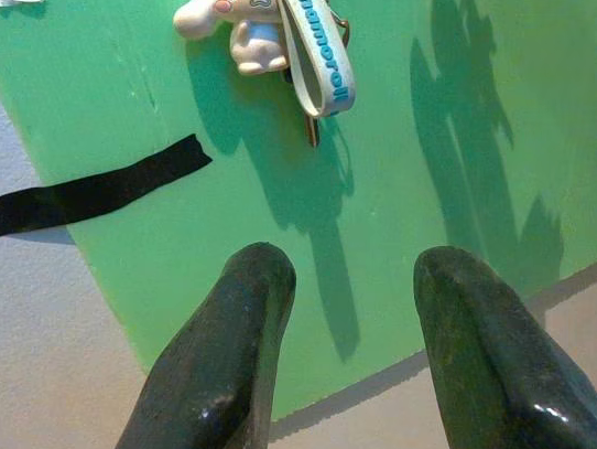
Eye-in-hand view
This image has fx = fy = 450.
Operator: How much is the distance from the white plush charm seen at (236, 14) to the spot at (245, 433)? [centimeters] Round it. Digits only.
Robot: 14
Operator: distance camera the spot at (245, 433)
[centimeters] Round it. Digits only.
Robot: 6
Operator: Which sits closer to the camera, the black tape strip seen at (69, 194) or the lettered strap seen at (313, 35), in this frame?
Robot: lettered strap
